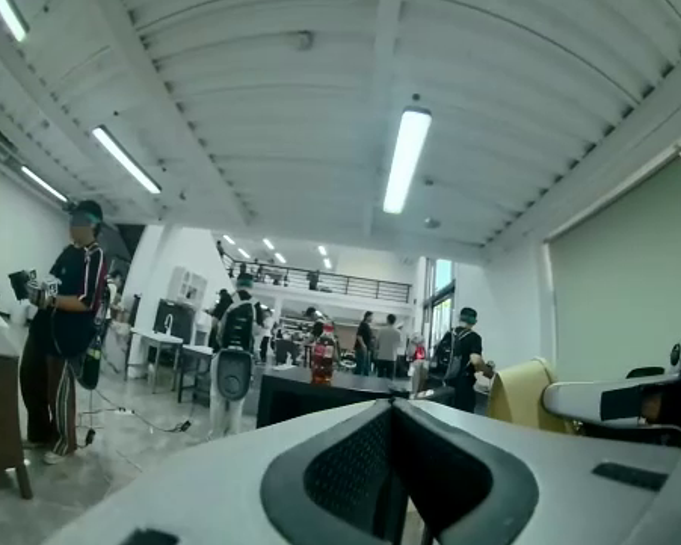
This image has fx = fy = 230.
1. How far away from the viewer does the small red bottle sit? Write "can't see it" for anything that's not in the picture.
The camera is 0.63 m from the small red bottle.
